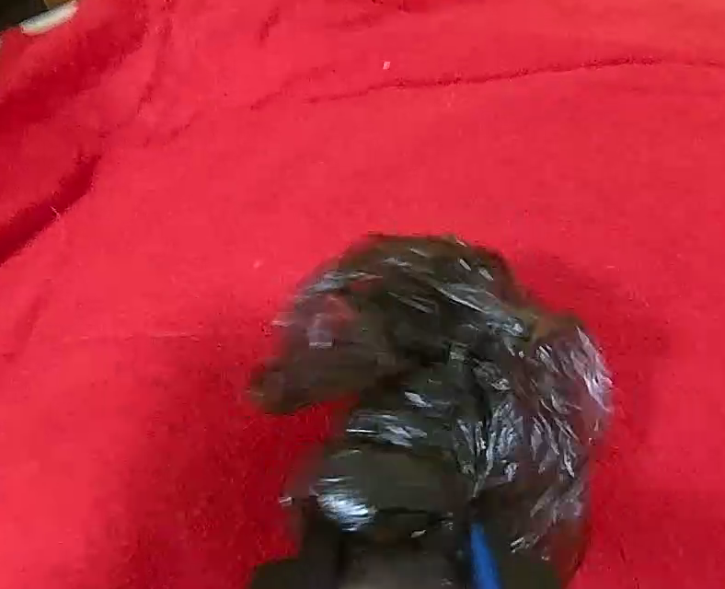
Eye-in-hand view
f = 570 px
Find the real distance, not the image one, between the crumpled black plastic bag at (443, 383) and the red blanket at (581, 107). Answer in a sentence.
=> The distance is about 20.7 cm.
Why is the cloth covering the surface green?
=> It's actually red.
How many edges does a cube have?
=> Twelve edges
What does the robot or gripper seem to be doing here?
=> It seems to be picking up or moving a crumpled plastic bag over a cloth.
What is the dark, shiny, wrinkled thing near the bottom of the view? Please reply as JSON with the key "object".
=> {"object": "plastic bag"}
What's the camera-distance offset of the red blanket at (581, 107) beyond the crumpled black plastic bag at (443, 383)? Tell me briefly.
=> Something like 14.5 cm.
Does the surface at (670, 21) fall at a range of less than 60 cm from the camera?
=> yep
